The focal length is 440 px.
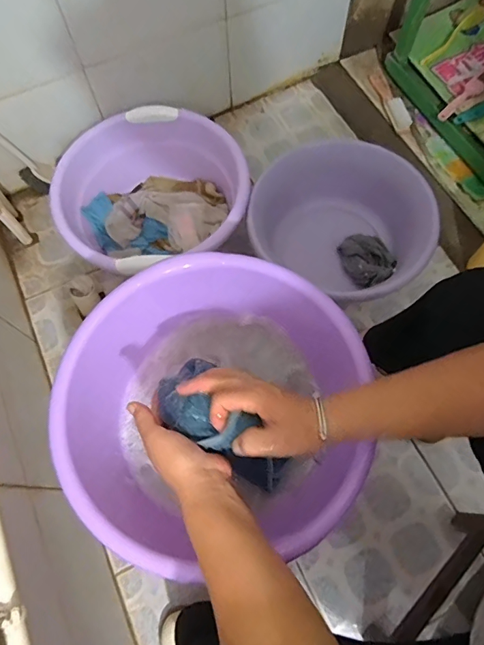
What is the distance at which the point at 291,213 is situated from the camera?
3.520ft

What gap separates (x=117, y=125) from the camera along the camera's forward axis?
94.4 cm

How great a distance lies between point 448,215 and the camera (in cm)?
96.5

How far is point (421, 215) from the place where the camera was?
875 millimetres

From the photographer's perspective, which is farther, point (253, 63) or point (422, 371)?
point (253, 63)

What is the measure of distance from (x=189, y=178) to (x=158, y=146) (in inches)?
3.86

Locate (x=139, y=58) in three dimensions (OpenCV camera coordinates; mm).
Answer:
(-218, -563, 942)

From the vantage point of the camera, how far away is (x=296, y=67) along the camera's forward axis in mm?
1115

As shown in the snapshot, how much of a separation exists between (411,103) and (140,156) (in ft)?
2.177

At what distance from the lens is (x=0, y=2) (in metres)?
0.753

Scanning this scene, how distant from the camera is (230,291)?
1.979ft

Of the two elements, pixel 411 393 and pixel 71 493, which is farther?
pixel 71 493

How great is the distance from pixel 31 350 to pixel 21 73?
541mm

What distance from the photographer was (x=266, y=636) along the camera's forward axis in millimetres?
306

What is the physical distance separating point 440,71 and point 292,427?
105.7 cm

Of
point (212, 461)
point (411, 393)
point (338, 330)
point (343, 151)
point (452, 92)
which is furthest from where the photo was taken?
point (452, 92)

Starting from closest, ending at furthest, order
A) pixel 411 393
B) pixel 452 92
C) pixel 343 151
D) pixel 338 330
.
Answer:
pixel 411 393
pixel 338 330
pixel 343 151
pixel 452 92

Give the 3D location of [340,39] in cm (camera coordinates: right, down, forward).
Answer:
(24.1, -69.1, 108.2)

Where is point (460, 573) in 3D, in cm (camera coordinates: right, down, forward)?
(34.5, 39.5, 69.8)

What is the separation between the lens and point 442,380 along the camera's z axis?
1.230ft

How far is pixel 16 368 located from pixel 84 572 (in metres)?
0.347

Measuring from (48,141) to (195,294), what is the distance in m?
0.676

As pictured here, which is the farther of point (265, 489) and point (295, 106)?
point (295, 106)
